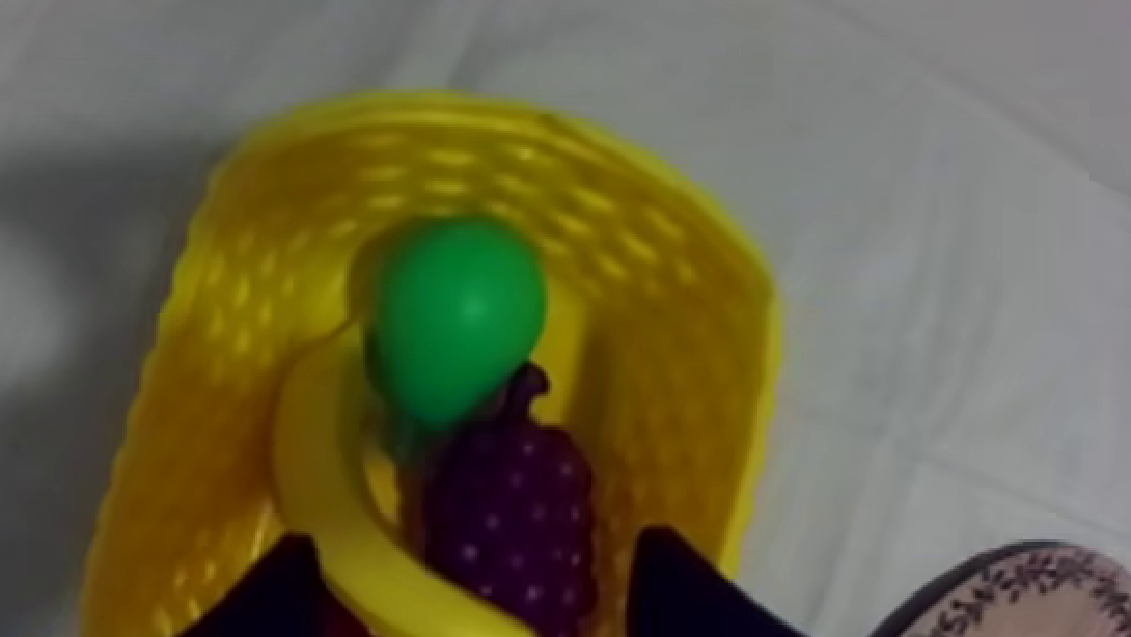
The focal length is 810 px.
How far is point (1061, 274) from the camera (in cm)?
36.9
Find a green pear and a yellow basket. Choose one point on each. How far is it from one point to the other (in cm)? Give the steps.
Green pear: at (457, 320), depth ≈ 27.3 cm
Yellow basket: at (677, 227), depth ≈ 25.9 cm
Offset across the image ≈ 7.9 cm
Depth offset = 27.3 - 25.9 = 1.4 cm
Distance = √(offset across the image² + depth offset²) = √(7.9² + 1.4²) = 8.0 cm
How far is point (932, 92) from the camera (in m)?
0.384
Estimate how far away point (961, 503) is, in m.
0.342
